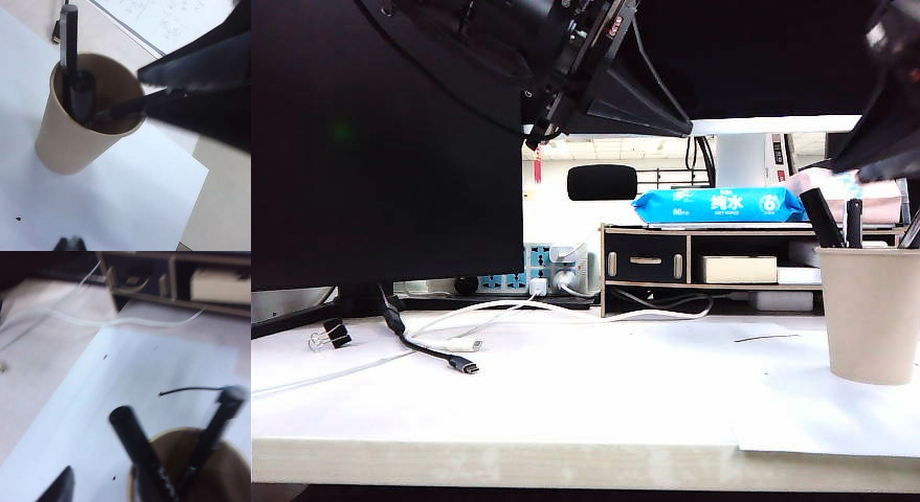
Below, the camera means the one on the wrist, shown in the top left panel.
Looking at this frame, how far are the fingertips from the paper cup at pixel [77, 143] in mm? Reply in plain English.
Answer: 154 mm, roughly.
